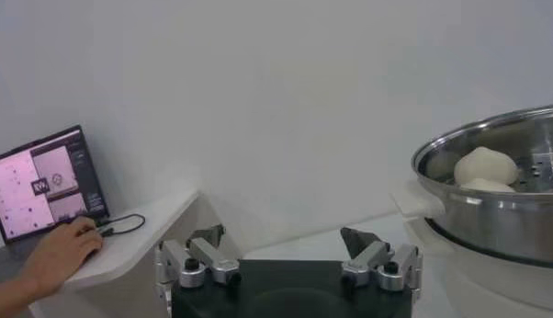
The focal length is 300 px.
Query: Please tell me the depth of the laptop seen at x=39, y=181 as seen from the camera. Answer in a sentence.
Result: The distance from the camera to the laptop seen at x=39, y=181 is 79.3 centimeters.
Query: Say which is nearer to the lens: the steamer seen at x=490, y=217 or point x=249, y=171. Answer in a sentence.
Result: Of the steamer seen at x=490, y=217 and point x=249, y=171, the shallower in depth is the steamer seen at x=490, y=217.
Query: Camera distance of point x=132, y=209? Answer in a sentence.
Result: Relative to the camera, point x=132, y=209 sits at a depth of 81.6 centimeters.
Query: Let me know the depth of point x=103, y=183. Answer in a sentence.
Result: Point x=103, y=183 lies at roughly 81.7 centimeters from the camera.
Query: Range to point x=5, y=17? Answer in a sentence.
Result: The z-distance from the camera to point x=5, y=17 is 73.9 centimeters.
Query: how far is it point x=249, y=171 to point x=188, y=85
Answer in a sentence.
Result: Between point x=249, y=171 and point x=188, y=85, the distance is 25.4 centimeters.
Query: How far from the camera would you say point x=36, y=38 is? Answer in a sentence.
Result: Point x=36, y=38 is at a depth of 74.2 centimeters.
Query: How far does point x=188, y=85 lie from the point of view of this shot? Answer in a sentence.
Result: In this image, the depth of point x=188, y=85 is roughly 72.2 centimeters.
